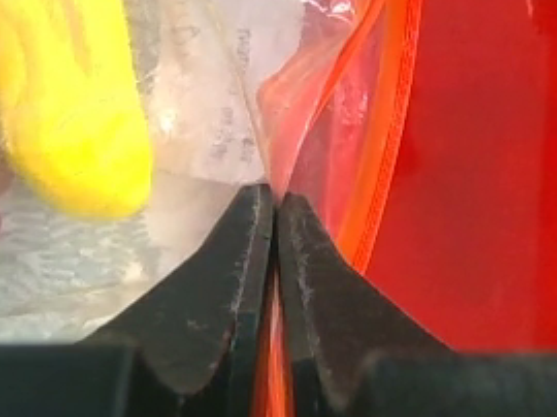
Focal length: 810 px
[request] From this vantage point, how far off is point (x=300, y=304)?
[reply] That's 3.6 in.
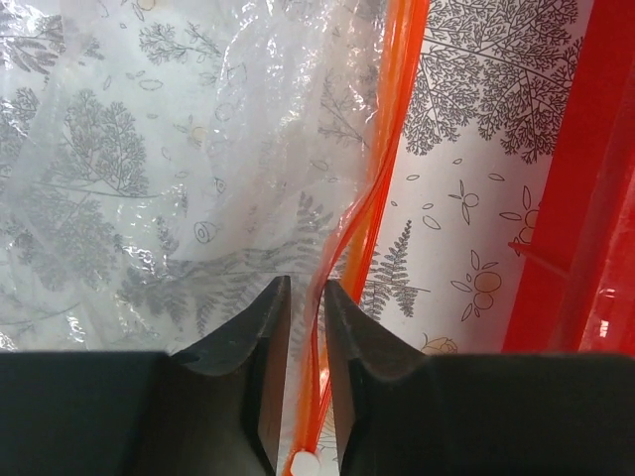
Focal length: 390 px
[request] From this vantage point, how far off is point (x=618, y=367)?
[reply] That's 1.3 in.
